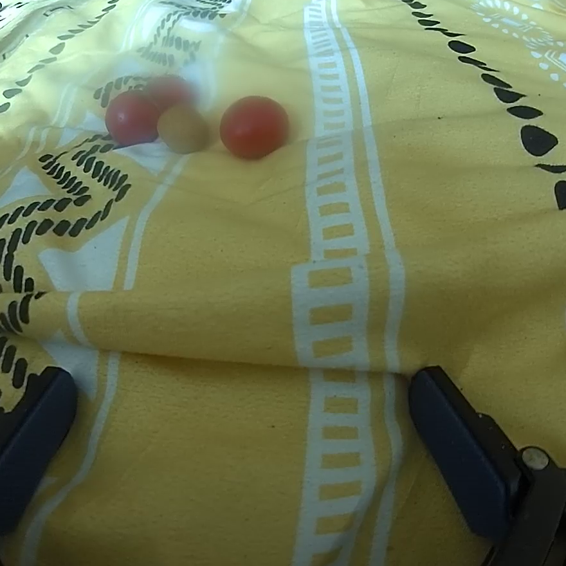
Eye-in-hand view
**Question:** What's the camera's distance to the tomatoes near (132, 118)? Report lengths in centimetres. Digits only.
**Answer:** 18.1

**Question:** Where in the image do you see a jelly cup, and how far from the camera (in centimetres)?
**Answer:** Not in this picture.

